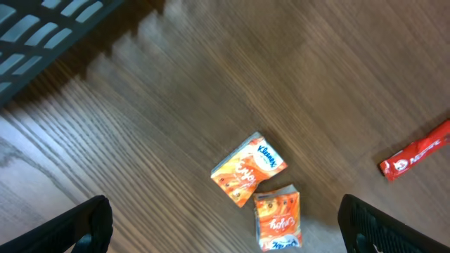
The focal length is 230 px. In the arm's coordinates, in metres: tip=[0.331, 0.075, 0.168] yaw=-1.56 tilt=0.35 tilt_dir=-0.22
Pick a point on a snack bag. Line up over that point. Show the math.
Snack bag: at (252, 164)
Where the gripper would land: (211, 138)
Gap right in the image ≈ 0.043 m
Gap up in the image ≈ -0.024 m
Image right, in the arm's axes = (cos(yaw), sin(yaw)) = (cos(-1.56), sin(-1.56)) = (0.011, -1.000)
Image up, in the arm's axes = (-sin(yaw), cos(yaw)) = (1.000, 0.011)
Move = gap right × image right + gap up × image up = 0.043 × (0.011, -1.000) + (-0.024) × (1.000, 0.011) = (-0.024, -0.043) m
New position = tip + move = (0.331, 0.075) + (-0.024, -0.043) = (0.307, 0.032) m
Length of the move = √((-0.024)² + (-0.043)²) = 0.049 m
Lined up before moving (within 0.02 m)? 0.049 ≥ 0.02, so no
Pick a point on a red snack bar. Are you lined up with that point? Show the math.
Red snack bar: at (396, 165)
Where the gripper would land: (211, 138)
Gap right in the image ≈ 0.234 m
Gap up in the image ≈ -0.035 m
Image right, in the arm's axes = (cos(yaw), sin(yaw)) = (cos(-1.56), sin(-1.56)) = (0.011, -1.000)
Image up, in the arm's axes = (-sin(yaw), cos(yaw)) = (1.000, 0.011)
Move = gap right × image right + gap up × image up = 0.234 × (0.011, -1.000) + (-0.035) × (1.000, 0.011) = (-0.032, -0.234) m
New position = tip + move = (0.331, 0.075) + (-0.032, -0.234) = (0.299, -0.159) m
Length of the move = √((-0.032)² + (-0.234)²) = 0.236 m
Lined up (within 0.02 m)? 0.236 ≥ 0.02, so no
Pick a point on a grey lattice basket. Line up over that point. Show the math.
Grey lattice basket: at (43, 24)
Where the gripper would land: (211, 138)
Gap right in the image ≈ -0.126 m
Gap up in the image ≈ 0.098 m
Image right, in the arm's axes = (cos(yaw), sin(yaw)) = (cos(-1.56), sin(-1.56)) = (0.011, -1.000)
Image up, in the arm's axes = (-sin(yaw), cos(yaw)) = (1.000, 0.011)
Move = gap right × image right + gap up × image up = -0.126 × (0.011, -1.000) + 0.098 × (1.000, 0.011) = (0.097, 0.127) m
New position = tip + move = (0.331, 0.075) + (0.097, 0.127) = (0.428, 0.202) m
Length of the move = √(0.097² + 0.127²) = 0.160 m
Lined up before moving (within 0.02 m)? 0.160 ≥ 0.02, so no
